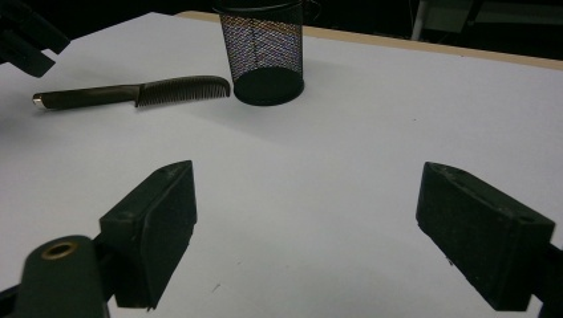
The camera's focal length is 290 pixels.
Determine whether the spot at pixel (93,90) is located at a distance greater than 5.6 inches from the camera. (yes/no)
yes

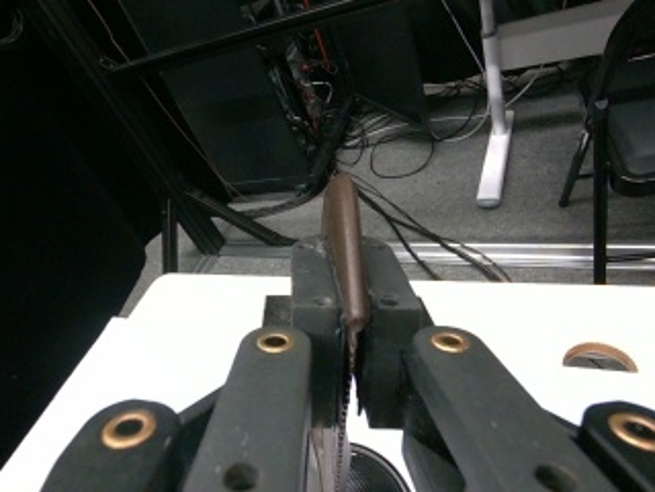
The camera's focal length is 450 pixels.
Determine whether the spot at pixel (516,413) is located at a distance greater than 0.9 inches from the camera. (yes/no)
yes

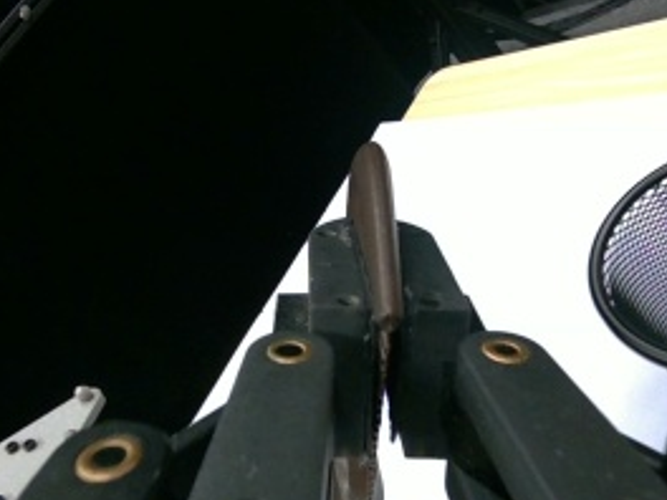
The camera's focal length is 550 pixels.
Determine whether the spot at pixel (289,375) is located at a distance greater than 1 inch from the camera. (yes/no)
yes

